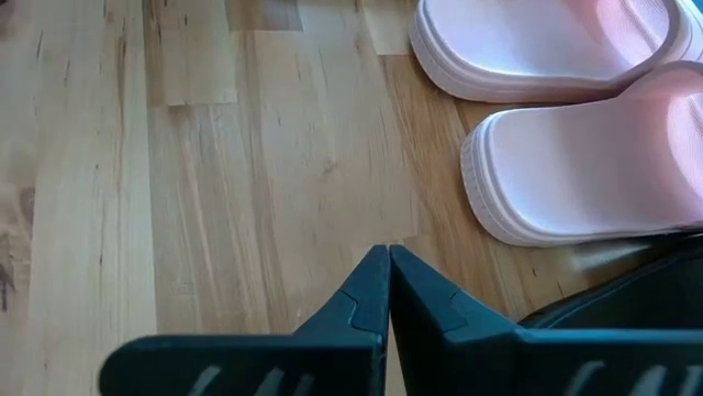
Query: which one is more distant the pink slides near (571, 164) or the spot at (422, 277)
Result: pink slides near (571, 164)
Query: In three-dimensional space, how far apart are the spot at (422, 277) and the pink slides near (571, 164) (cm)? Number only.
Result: 16.4
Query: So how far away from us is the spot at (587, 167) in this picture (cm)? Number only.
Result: 20.2
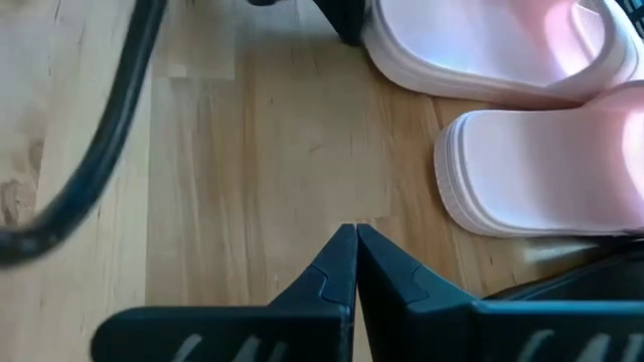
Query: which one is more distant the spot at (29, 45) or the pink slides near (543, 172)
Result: pink slides near (543, 172)
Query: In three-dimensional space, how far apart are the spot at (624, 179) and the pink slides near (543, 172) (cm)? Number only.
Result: 6.1
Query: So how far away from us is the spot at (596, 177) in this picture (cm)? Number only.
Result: 20.8
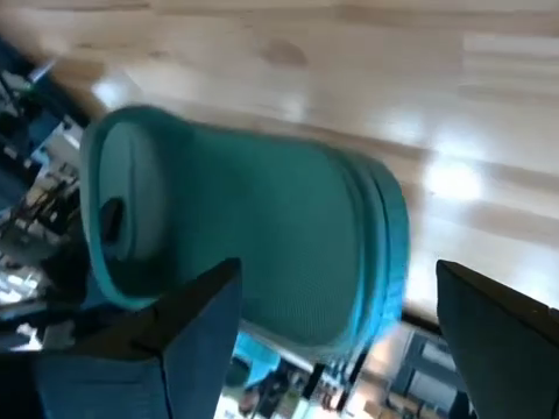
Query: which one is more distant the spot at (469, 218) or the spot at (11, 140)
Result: spot at (11, 140)
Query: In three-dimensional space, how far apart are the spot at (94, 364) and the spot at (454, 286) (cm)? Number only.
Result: 7.8
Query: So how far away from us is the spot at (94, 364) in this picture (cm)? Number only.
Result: 4.4
